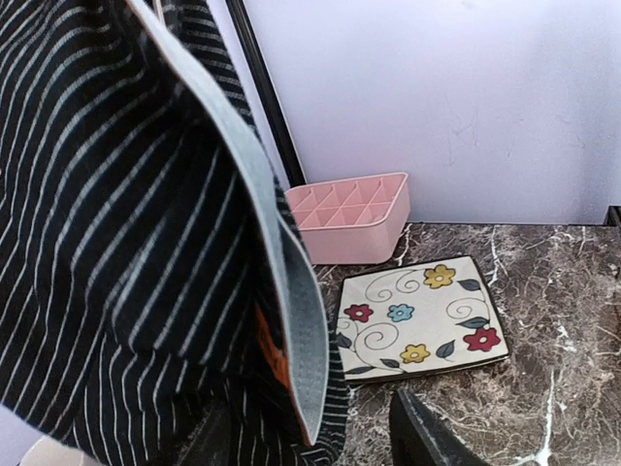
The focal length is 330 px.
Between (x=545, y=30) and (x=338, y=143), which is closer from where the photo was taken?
(x=545, y=30)

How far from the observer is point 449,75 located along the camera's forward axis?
1.723 feet

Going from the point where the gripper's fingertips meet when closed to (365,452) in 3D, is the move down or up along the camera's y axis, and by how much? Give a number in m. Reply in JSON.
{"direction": "down", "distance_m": 0.155}

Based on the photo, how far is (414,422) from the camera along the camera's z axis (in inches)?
2.72

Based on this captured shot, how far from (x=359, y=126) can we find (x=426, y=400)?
0.57 meters

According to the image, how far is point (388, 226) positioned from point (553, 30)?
0.46 metres

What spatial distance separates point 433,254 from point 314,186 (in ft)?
1.19

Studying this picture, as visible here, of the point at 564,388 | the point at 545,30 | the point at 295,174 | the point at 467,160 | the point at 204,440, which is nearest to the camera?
the point at 204,440

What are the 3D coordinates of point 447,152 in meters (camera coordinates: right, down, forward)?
(0.289, -0.162, 0.607)

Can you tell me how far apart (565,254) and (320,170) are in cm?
59.0

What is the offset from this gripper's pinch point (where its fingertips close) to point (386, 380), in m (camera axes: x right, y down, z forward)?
(0.087, 0.100, 0.231)

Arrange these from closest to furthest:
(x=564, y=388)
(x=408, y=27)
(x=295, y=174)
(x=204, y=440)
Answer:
(x=204, y=440)
(x=564, y=388)
(x=408, y=27)
(x=295, y=174)

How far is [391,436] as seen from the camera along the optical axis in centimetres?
7.7

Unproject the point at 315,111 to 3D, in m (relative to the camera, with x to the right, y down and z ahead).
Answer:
(0.032, -0.289, 0.747)

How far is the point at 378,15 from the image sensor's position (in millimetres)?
539

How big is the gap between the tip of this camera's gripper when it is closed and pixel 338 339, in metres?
0.32

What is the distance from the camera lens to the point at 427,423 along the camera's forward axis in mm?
68

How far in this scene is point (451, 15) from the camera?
1.509 feet

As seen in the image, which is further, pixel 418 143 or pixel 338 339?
pixel 418 143

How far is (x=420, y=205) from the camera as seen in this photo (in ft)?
2.31

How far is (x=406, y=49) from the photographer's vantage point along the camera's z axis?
0.55 metres

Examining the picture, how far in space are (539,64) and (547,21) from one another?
0.08 metres

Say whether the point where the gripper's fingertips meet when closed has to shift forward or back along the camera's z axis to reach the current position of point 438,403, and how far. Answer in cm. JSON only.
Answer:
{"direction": "forward", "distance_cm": 19.8}

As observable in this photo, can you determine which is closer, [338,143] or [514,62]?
[514,62]

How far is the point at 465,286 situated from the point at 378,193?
31.9cm

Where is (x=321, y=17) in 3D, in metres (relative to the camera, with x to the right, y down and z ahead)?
(0.041, -0.461, 0.607)

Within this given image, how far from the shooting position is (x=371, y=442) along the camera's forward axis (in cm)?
27.8
